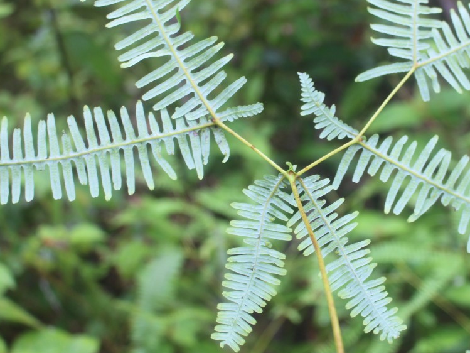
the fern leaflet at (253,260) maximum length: 3 inches
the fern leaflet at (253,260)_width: 1 inch
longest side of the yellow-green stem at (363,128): 3 inches
